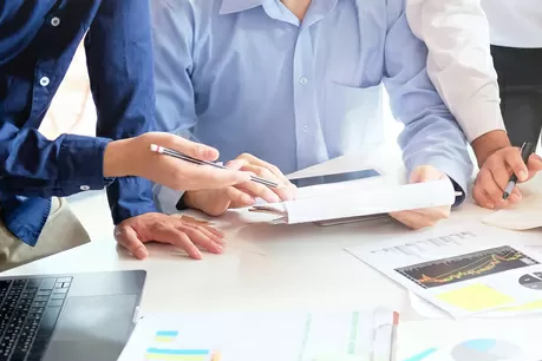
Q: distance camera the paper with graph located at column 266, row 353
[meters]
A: 1.438
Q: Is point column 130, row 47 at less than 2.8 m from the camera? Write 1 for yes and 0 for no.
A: 1
